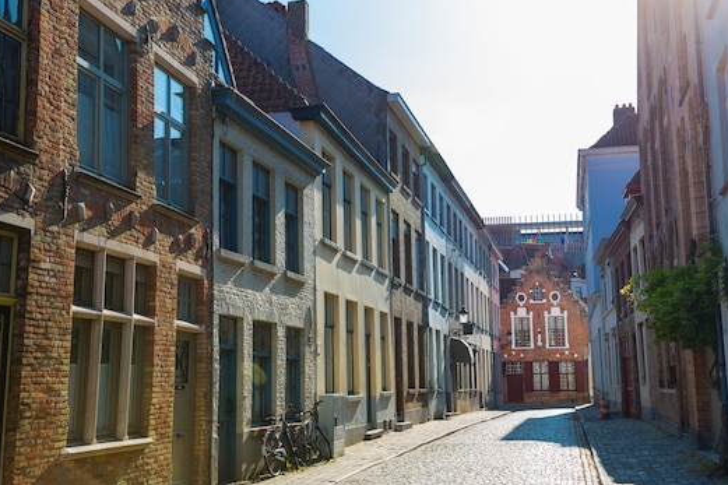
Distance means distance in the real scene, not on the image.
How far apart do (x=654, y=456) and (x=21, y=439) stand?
41.2 feet

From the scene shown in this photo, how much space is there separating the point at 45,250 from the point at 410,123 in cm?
2120

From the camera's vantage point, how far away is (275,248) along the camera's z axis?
17.0 metres

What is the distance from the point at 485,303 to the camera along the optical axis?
170 feet

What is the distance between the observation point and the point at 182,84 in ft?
44.8

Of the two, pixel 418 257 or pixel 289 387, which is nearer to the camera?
pixel 289 387

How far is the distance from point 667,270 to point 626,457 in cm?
448

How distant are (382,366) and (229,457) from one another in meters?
11.2

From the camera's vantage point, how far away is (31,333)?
9357 mm

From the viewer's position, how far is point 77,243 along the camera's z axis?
34.0ft

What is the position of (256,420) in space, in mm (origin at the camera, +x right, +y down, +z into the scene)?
(-1846, 3044, 15916)

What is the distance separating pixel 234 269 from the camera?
1500 cm

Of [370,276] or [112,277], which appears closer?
[112,277]

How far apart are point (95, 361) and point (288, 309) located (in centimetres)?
701

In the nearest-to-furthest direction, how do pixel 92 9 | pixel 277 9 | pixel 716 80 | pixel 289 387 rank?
pixel 92 9 → pixel 716 80 → pixel 289 387 → pixel 277 9

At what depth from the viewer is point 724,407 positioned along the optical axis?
13.7m

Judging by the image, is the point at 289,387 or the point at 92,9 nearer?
the point at 92,9

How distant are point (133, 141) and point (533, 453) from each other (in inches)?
444

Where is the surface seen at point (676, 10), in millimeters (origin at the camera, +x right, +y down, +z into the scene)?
(6115, -4532, 18224)

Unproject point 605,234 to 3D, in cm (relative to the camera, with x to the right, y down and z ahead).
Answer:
(1191, -41, 4590)

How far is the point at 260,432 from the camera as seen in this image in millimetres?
15534

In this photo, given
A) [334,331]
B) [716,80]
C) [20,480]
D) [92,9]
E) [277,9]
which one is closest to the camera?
[20,480]

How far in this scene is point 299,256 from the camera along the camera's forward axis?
60.8 feet
